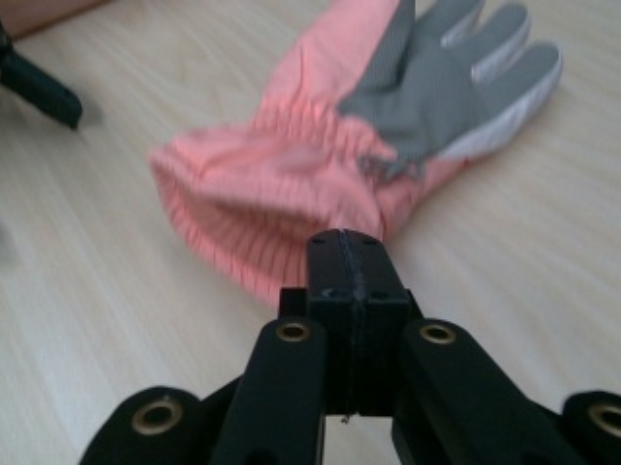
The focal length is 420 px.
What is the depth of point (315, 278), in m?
0.084
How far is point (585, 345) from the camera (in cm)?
15.5
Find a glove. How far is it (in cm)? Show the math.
Position in the image: (402, 93)
Edge pixels: (293, 47), (418, 203)
Apparent span = sqrt((418 - 293)^2 + (203 - 47)^2) = 200 px
Actual span ≈ 8.7 cm
Depth = focal length * actual span / apparent span = 420 * 8.7 / 200 = 18.3 cm
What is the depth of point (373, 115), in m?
0.171
